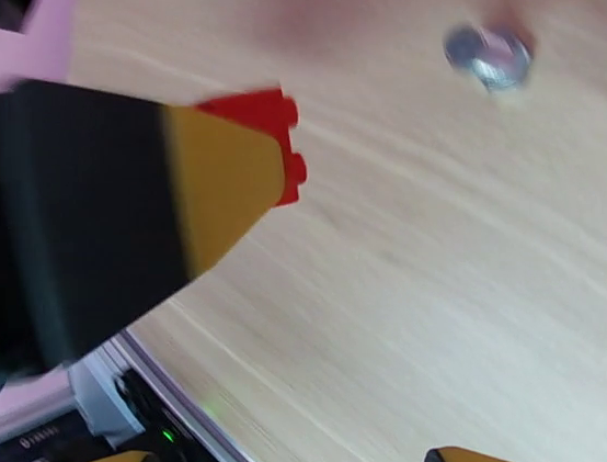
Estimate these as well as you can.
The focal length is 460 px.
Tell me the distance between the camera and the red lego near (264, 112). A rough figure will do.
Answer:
16 centimetres, roughly.
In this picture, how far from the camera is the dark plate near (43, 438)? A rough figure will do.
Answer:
About 63 centimetres from the camera.
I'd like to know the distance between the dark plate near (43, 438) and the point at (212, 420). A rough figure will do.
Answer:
It comes to 48 centimetres.
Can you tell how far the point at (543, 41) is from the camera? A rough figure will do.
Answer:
Looks like 15 centimetres.
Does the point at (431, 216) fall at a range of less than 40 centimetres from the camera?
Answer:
Yes.
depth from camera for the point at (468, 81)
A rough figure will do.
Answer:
It's 17 centimetres away.
